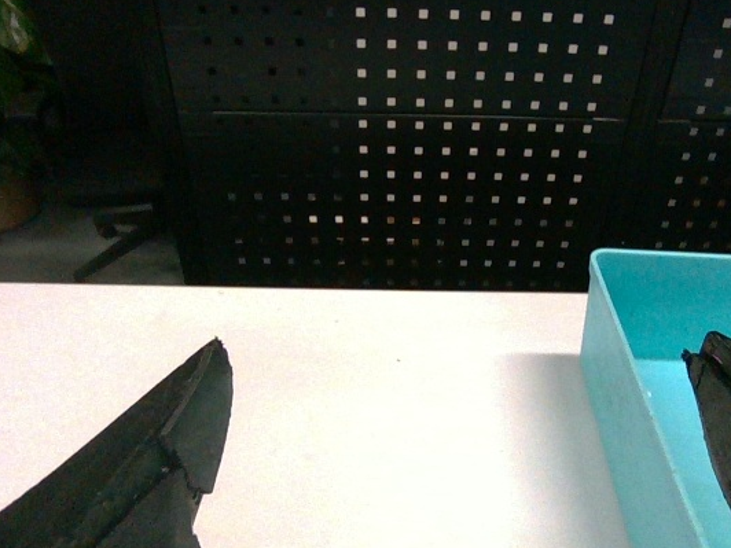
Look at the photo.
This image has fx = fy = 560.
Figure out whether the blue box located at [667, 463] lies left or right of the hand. Confirmed: right.
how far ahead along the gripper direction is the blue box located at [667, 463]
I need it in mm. Around 91 millimetres forward.
